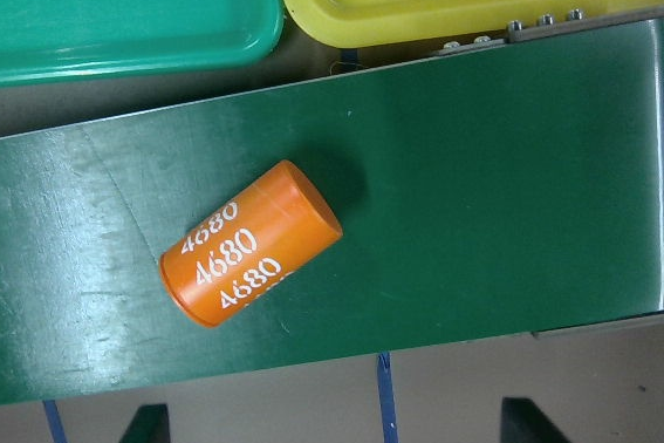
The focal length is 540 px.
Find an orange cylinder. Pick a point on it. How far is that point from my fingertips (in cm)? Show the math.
Where the fingertips would meet: pixel (331, 413), depth ≈ 16.0 cm
Orange cylinder: pixel (278, 223), depth ≈ 24.3 cm
Ahead = object depth - fingertip depth = 24.3 - 16.0 = 8.3 cm
Right of the fingertips ≈ -1.8 cm
Down from the fingertips ≈ -5.5 cm
Total distance = sqrt(ahead^2 + right^2 + down^2) = sqrt(8.3^2 + (-1.8)^2 + (-5.5)^2) = 10.1 cm
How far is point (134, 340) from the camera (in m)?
0.303
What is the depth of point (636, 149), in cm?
26.7
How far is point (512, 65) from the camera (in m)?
0.260
